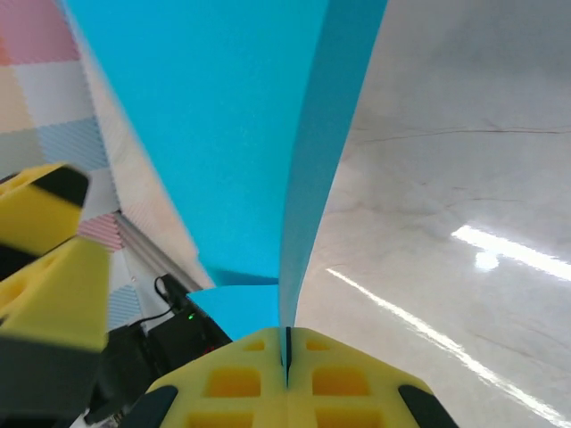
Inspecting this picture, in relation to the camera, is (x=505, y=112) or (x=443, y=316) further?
(x=443, y=316)

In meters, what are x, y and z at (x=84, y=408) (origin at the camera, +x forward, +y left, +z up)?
(0.139, 0.079, -0.077)

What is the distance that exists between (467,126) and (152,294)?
24.26 inches

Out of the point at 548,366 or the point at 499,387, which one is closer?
the point at 548,366

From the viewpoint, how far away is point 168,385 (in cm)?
6.3

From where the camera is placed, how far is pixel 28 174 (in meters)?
0.19

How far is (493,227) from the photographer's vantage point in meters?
0.15

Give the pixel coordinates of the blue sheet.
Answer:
[232, 134]

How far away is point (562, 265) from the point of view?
0.13m

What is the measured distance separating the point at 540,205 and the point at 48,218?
23.3cm

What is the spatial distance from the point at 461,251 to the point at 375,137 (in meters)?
0.07

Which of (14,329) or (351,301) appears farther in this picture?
(351,301)

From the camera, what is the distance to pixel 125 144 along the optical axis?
0.47m

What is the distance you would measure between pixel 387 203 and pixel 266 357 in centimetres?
13.0

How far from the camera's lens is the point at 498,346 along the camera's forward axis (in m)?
0.16

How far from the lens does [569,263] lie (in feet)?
0.43

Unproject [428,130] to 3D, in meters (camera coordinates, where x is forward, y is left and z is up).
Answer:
(0.154, -0.065, 0.037)

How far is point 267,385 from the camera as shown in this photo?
63mm
